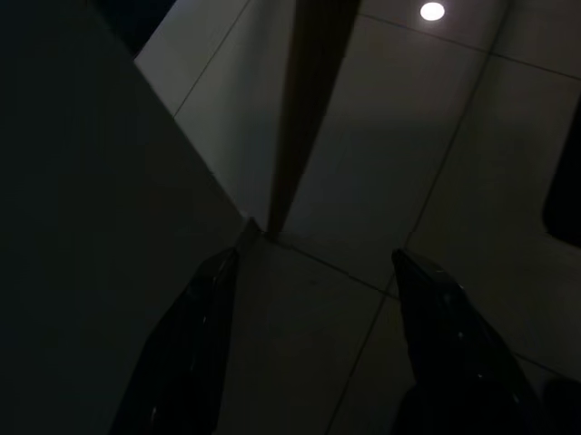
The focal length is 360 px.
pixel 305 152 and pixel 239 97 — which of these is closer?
pixel 305 152

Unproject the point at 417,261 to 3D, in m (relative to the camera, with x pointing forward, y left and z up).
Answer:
(0.097, -0.034, -0.011)

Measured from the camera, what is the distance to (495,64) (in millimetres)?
793

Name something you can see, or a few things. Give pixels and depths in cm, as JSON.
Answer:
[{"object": "table leg", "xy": [305, 108], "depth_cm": 35.0}]

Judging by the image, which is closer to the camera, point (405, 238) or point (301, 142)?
point (301, 142)

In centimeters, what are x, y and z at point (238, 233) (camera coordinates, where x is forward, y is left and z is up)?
(61.3, 8.9, -2.3)

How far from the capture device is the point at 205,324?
0.076 metres

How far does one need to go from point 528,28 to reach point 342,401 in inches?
34.86

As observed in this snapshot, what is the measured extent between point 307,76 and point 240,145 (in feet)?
1.598

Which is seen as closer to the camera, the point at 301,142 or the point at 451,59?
the point at 301,142

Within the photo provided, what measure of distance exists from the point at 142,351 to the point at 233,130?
2.496 ft

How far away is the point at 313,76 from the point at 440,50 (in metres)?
0.642

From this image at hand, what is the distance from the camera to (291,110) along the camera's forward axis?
377 mm

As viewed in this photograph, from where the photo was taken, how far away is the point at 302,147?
42.3 cm

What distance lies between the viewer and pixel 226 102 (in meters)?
0.818

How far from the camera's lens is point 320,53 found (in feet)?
0.945

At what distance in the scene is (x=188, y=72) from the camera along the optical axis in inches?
33.57

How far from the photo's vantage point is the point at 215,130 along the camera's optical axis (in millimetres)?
801
